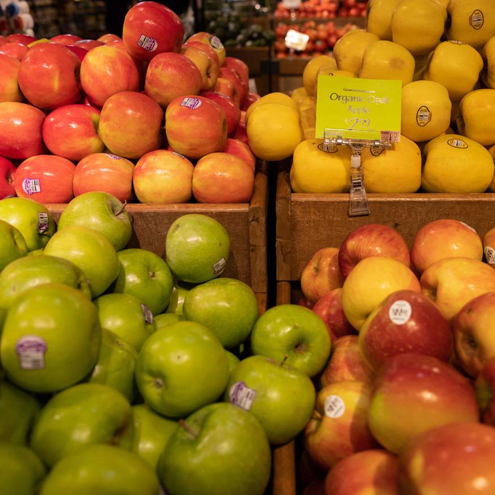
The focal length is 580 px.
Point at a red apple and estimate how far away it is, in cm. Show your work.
Pixel: (417, 399)
Endpoints: (369, 416), (469, 382)
Span in pixels = sqrt((469 - 369)**2 + (416 - 382)**2) = 106 px
Physical span ~ 7.2 cm
Distance = focal length * physical span / span in pixels = 580 * 7.2 / 106 = 39.4 cm
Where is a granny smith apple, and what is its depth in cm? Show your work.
Pixel: (49, 338)
Endpoints: (23, 388), (75, 289)
Span in pixels = sqrt((75 - 23)**2 + (388 - 289)**2) = 112 px
Physical span ~ 7.7 cm
Distance = focal length * physical span / span in pixels = 580 * 7.7 / 112 = 39.9 cm
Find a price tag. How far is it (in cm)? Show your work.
Pixel: (358, 108)
Endpoints: (317, 104), (401, 113)
Span in pixels = sqrt((401 - 317)**2 + (113 - 104)**2) = 84 px
Physical span ~ 9.9 cm
Distance = focal length * physical span / span in pixels = 580 * 9.9 / 84 = 68.4 cm
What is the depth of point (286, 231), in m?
0.669
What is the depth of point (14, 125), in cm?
71.2
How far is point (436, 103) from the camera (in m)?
0.683
